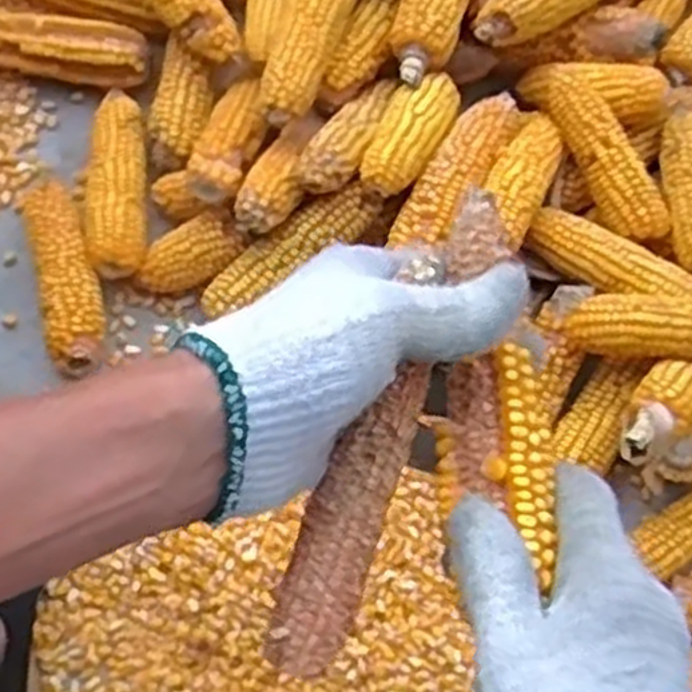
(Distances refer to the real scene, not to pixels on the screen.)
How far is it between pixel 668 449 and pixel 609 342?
92 millimetres

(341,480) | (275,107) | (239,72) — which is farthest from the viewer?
(239,72)

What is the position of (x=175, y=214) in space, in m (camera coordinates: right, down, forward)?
(-0.139, -0.107, 0.817)

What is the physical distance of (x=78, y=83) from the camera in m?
0.83

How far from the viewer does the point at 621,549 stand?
34.4 cm

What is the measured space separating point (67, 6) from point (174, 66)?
0.384 feet

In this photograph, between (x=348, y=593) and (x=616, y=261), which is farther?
(x=616, y=261)

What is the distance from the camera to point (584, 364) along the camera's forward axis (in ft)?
2.52

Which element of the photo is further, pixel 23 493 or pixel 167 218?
pixel 167 218

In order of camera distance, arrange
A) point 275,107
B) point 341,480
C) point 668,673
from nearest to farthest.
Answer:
point 668,673 → point 341,480 → point 275,107

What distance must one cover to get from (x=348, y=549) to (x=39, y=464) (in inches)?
4.96

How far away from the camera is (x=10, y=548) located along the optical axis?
0.29m

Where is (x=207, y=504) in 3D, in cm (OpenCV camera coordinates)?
(-4.5, 5.2, 32.4)

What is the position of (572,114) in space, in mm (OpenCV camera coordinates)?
(175, -178, 764)

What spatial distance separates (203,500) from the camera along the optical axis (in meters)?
0.32

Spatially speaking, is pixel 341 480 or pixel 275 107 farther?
pixel 275 107

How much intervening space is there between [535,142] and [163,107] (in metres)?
0.30

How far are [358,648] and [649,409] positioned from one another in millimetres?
272

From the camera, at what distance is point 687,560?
2.397 ft

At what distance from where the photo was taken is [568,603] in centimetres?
33.5

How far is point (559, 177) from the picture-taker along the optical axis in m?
0.79

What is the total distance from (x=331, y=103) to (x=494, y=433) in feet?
1.54

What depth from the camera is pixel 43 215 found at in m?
0.78
